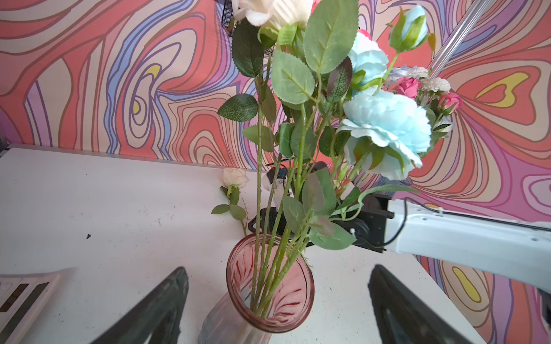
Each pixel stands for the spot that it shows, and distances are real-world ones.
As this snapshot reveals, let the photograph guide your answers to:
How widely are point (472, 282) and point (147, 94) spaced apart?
1.085 m

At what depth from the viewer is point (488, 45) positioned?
62.2 cm

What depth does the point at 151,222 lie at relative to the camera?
0.425m

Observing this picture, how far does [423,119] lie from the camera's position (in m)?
0.150

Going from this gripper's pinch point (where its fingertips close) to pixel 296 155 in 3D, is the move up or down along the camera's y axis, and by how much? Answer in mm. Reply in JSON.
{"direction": "up", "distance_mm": 65}

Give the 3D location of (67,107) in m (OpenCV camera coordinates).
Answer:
(-0.507, -0.139, 0.464)

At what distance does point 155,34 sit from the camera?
0.446 metres

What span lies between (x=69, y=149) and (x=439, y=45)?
1221 mm

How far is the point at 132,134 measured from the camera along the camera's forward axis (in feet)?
1.786

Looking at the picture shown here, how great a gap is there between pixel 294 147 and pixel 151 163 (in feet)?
1.712

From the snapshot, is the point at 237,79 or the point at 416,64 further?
the point at 416,64

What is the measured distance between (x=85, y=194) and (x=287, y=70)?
1.681 ft

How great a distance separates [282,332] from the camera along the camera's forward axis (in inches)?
6.73

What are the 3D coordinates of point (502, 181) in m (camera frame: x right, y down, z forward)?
(0.658, 0.035, 0.562)

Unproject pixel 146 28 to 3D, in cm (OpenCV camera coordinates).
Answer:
(-29.7, -29.8, 43.5)

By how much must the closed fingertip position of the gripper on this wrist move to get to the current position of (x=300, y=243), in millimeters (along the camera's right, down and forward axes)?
(25, 22, 106)

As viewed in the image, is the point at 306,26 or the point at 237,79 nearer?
the point at 306,26

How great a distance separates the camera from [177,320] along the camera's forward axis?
0.085 m

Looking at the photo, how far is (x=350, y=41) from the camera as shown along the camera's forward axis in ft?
0.527

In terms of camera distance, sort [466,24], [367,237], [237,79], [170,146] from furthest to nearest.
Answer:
[466,24]
[170,146]
[237,79]
[367,237]

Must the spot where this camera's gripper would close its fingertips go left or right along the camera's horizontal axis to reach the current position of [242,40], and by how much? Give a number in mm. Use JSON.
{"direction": "left", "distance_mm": 32}

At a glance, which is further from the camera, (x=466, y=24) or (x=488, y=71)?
(x=466, y=24)

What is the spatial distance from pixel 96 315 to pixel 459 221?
0.522 m

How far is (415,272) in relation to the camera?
0.627 meters

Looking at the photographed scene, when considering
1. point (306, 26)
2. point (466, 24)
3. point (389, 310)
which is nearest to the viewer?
point (389, 310)

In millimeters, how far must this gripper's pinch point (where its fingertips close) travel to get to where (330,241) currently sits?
116

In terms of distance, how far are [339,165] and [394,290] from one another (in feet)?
0.471
